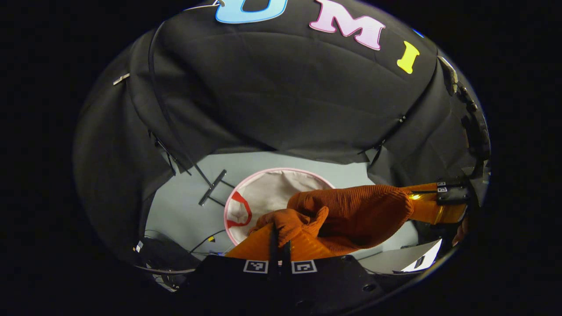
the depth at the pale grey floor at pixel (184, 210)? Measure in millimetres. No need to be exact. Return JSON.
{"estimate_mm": 717}
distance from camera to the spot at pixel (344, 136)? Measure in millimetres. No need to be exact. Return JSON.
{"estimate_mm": 706}
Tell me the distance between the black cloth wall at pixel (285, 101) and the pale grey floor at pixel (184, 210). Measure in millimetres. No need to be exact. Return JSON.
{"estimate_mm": 952}
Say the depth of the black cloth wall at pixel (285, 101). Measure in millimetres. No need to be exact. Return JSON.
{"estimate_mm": 558}
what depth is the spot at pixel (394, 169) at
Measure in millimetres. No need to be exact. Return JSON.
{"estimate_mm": 710}
